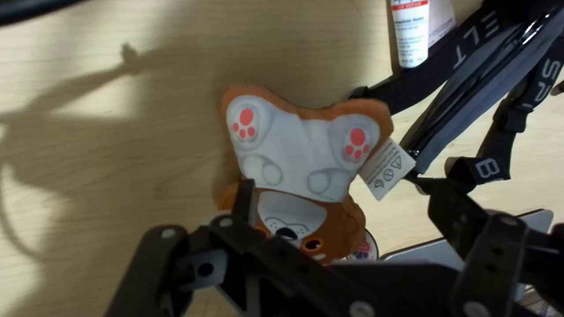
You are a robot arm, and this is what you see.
What distance is the point at (435, 243) from the camera at? Give it in cm.

35.5 centimeters

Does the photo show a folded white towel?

no

Point to a black belt, then give the depth in cm. Don't guess: give "n/a" if it isn't shown.

(476, 94), 26.3 centimeters

Could you estimate how far the plush dog is from the camera? Give it in cm. Don't guess: give "n/a" if it isn't shown.

18.4 centimeters

